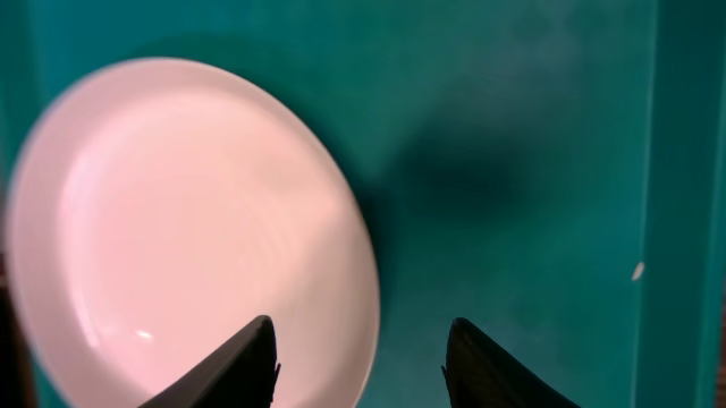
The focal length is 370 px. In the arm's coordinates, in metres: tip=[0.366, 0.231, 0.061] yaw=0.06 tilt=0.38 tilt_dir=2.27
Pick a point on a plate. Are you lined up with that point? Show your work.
Plate: pixel (185, 231)
Spot straight below the gripper: (395, 265)
Error right in the picture: about -0.097 m
Error up in the picture: about 0.011 m
Picture right, in the arm's axes = (cos(yaw), sin(yaw)) = (cos(0.06), sin(0.06)) = (0.998, 0.060)
Picture up, in the arm's axes = (-sin(yaw), cos(yaw)) = (-0.060, 0.998)
Move = error right * picture right + error up * picture up = -0.097 * (0.998, 0.060) + 0.011 * (-0.060, 0.998) = (-0.097, 0.005) m
Target = tip + move = (0.366, 0.231) + (-0.097, 0.005) = (0.269, 0.236) m
Distance to move = sqrt((-0.097)^2 + 0.005^2) = 0.097 m
Lined up (within 0.02 m)? 0.097 >= 0.02, so no
